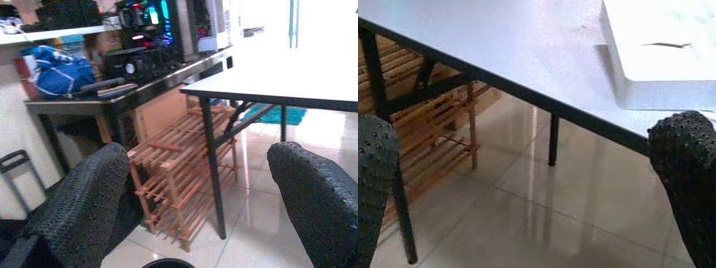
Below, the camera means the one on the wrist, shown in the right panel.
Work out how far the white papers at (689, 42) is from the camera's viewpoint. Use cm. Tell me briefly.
The distance between the lens and the white papers at (689, 42) is 42.3 centimeters.
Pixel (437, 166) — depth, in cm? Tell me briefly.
Pixel (437, 166) has a depth from the camera of 122.8 centimeters.
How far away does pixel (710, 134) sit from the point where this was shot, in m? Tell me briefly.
The camera is separated from pixel (710, 134) by 0.088 meters.
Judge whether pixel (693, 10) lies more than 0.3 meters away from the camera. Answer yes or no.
yes
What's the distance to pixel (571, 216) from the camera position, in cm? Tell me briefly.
Measured from the camera, pixel (571, 216) is 118.5 centimeters away.
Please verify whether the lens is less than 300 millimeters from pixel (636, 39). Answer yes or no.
no
